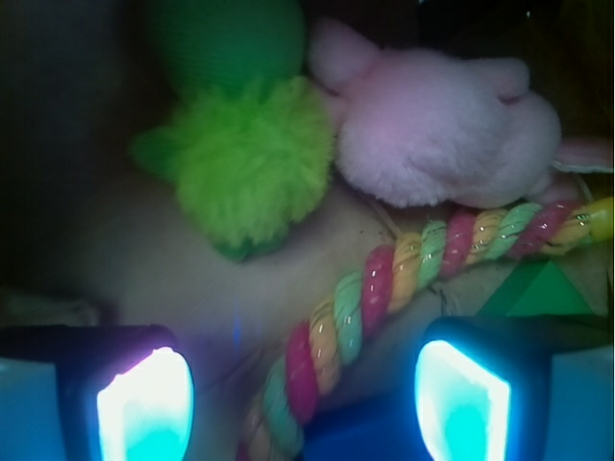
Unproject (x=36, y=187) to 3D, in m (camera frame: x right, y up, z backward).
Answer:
(-0.076, 0.014, -0.089)

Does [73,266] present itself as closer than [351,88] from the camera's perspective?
No

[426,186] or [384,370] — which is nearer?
[426,186]

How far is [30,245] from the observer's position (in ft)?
0.32

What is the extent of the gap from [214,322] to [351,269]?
4.8 cm

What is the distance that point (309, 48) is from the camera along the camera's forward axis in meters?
0.08

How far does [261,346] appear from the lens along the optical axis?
0.10 meters

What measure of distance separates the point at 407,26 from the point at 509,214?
76 mm

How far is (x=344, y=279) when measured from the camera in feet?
0.30

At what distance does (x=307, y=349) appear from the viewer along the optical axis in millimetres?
86

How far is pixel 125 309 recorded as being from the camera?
0.326ft

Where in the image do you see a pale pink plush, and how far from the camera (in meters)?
(437,130), 0.070 meters

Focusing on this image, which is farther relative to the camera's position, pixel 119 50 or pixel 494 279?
pixel 494 279

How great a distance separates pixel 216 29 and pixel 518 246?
0.10m

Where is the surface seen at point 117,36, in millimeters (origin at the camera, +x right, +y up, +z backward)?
(-44, 49, -75)

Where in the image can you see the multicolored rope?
[384, 288]

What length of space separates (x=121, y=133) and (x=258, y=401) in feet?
0.29

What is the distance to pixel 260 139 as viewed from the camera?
6.8 cm

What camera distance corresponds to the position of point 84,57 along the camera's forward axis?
74 mm

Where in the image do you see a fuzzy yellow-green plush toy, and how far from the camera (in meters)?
(245, 157), 0.067 meters
